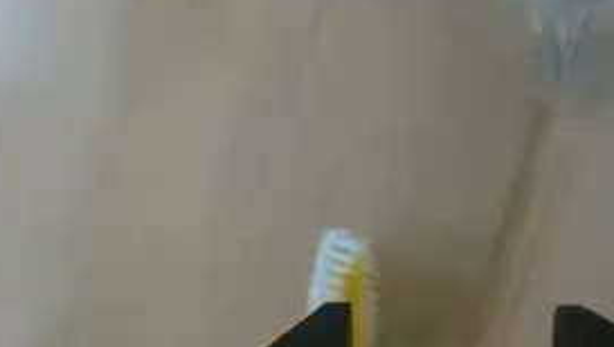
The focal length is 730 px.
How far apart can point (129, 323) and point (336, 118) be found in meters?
0.07

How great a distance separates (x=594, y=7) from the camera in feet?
0.52

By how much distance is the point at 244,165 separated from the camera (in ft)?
0.60

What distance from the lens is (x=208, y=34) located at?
0.19 meters

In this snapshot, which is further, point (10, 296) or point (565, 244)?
point (10, 296)

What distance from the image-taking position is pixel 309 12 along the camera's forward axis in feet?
0.59

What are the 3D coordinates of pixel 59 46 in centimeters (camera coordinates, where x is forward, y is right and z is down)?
(20.4, -6.5, -3.4)

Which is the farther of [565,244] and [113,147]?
[113,147]

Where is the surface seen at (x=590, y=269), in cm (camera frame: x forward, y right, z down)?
(15.4, 6.3, 2.1)

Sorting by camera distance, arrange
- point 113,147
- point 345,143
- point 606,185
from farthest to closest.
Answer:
1. point 113,147
2. point 345,143
3. point 606,185

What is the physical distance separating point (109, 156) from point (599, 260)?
0.12 metres

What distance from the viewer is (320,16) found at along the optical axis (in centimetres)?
18.1

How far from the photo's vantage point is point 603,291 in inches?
6.03

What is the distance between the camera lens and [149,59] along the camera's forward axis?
19.5 centimetres

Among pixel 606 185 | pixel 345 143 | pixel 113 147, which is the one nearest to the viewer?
pixel 606 185

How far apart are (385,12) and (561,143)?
0.170 feet

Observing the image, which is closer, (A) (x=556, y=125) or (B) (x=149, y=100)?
(A) (x=556, y=125)

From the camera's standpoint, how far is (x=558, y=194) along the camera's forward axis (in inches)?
6.23

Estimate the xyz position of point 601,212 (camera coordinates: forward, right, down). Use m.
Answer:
(0.155, 0.065, 0.009)

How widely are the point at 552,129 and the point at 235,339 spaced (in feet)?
0.30

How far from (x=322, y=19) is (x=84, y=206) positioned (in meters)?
0.08

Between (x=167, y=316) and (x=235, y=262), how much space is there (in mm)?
23

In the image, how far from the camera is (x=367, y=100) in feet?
0.57
